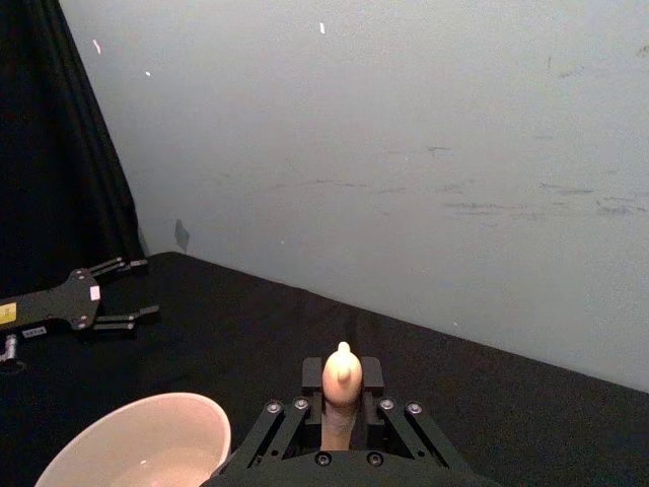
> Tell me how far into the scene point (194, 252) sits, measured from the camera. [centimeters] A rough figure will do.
86 cm.
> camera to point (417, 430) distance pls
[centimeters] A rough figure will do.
13 cm.
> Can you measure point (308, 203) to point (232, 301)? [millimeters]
205 mm.
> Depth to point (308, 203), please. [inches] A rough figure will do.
22 in.
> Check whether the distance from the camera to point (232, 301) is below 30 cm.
No.
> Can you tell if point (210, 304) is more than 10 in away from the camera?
Yes.
